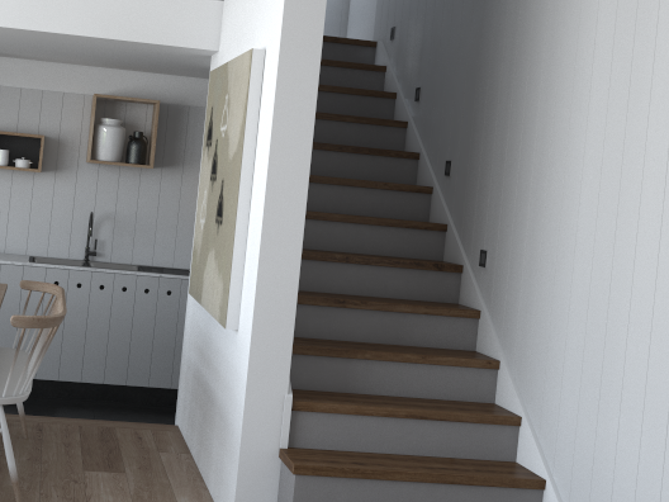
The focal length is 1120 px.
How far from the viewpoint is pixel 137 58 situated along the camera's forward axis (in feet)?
23.1

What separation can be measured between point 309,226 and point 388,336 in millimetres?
773

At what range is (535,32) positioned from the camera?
509 centimetres

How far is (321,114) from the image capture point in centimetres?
655

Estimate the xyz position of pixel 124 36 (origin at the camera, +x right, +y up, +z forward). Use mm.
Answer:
(-1161, 1189, 6065)

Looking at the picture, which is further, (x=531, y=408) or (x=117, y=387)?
(x=117, y=387)

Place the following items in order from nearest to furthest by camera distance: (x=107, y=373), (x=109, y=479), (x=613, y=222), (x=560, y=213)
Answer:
(x=613, y=222) < (x=560, y=213) < (x=109, y=479) < (x=107, y=373)

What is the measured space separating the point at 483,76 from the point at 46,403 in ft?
11.8

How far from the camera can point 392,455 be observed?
4749mm

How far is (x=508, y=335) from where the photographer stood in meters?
5.13

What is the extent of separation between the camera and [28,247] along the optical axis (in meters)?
7.87

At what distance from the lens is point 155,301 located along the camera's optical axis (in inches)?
298

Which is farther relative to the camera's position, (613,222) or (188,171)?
(188,171)

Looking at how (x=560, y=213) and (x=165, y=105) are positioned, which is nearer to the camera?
(x=560, y=213)

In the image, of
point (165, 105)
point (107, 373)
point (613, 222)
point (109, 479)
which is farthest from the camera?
point (165, 105)

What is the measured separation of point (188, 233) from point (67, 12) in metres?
2.51

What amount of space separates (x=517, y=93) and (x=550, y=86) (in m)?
0.34

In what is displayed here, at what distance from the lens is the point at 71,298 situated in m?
7.42

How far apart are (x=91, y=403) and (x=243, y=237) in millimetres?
3043

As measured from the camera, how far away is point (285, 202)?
4.57m

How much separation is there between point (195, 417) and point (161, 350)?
1824mm

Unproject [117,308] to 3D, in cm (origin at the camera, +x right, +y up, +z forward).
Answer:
(-146, -39, 750)

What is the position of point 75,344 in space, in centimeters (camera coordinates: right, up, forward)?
(-174, -63, 745)
